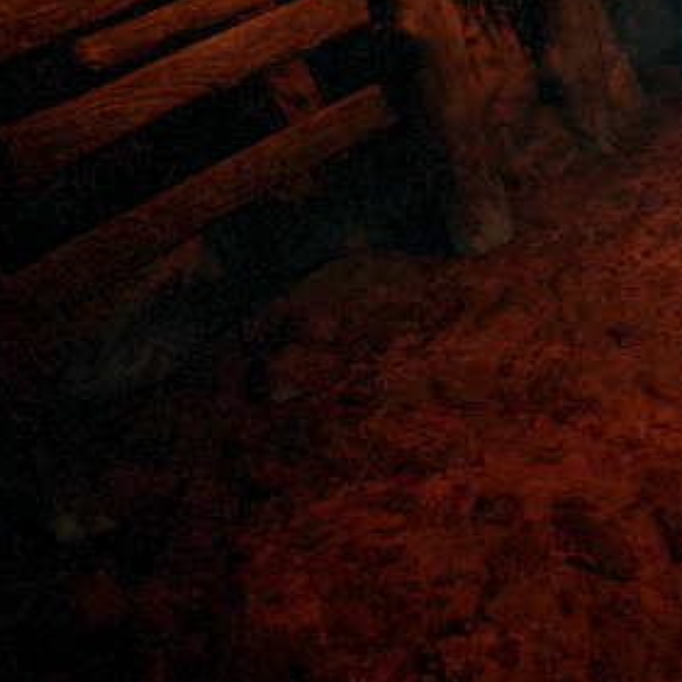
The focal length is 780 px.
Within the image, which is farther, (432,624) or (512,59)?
(512,59)

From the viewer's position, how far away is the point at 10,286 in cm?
289

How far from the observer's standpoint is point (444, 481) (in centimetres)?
277

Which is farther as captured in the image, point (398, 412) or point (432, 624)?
point (398, 412)

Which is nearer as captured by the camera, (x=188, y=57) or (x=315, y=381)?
(x=188, y=57)

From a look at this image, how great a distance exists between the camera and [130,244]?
3.20 metres

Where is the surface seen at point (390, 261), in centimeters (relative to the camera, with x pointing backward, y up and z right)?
(-457, 48, 26)

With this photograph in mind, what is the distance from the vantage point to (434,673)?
2165 millimetres

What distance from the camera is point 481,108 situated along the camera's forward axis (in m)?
4.03

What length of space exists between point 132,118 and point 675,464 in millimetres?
2333

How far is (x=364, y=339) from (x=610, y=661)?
207 centimetres

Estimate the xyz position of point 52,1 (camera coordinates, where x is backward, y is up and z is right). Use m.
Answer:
(-2.76, 1.33, -1.12)

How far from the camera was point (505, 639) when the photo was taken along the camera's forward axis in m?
2.20

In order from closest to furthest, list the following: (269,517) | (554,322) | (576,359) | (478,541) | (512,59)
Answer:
1. (478,541)
2. (269,517)
3. (576,359)
4. (554,322)
5. (512,59)

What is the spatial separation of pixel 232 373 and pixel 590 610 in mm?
2170

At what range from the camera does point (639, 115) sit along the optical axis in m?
5.06

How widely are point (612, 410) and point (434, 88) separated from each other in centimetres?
178

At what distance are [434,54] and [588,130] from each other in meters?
1.39

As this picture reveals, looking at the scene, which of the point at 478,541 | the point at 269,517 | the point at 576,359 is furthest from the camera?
the point at 576,359

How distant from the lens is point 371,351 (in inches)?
153

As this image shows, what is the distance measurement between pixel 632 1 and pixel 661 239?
3.01m

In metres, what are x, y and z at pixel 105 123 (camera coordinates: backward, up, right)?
(-3.02, 0.90, -0.97)

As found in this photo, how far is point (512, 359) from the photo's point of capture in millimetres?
3547
